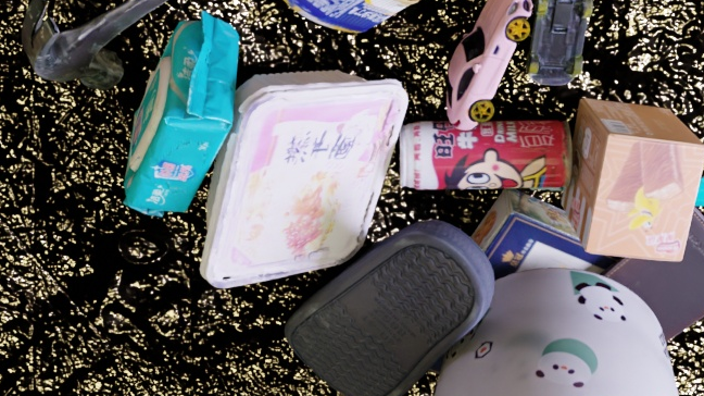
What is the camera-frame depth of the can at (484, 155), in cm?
78.4
